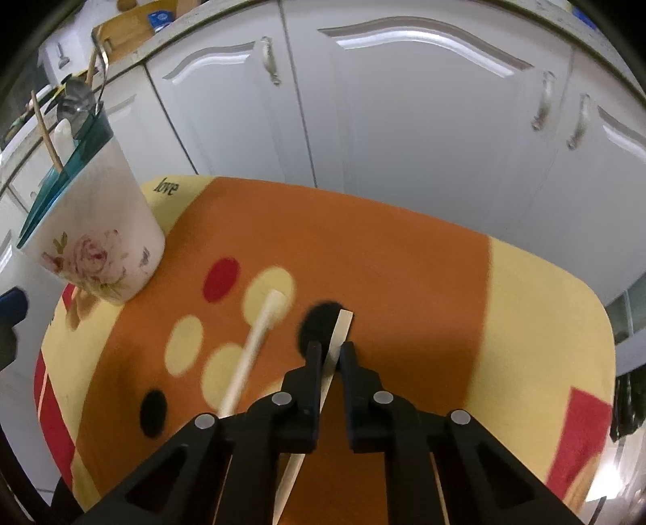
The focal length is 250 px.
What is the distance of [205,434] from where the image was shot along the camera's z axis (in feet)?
0.20

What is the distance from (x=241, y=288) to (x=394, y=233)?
11.0 centimetres

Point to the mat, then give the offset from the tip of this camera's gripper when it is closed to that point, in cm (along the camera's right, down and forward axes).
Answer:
[404,259], offset (5.0, -5.4, 2.4)

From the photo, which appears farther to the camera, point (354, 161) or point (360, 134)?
point (354, 161)

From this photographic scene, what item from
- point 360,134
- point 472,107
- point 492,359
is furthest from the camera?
point 360,134

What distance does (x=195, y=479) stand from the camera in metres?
0.04

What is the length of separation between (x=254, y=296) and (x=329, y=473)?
11.3cm

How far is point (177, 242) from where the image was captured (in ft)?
0.62

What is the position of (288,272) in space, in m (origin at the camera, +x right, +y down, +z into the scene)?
(-0.024, -0.009, 0.159)

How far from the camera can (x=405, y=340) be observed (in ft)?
0.42

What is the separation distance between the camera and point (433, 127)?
0.32 metres

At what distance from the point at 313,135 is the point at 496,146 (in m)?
0.35

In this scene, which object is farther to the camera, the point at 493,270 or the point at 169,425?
the point at 493,270

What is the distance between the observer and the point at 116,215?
123mm

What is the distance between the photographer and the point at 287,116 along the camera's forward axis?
0.41 metres

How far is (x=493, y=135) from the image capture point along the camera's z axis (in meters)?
0.27

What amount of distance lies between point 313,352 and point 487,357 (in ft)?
0.33

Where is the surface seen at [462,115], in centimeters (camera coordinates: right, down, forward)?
(21.3, -26.5, 27.4)
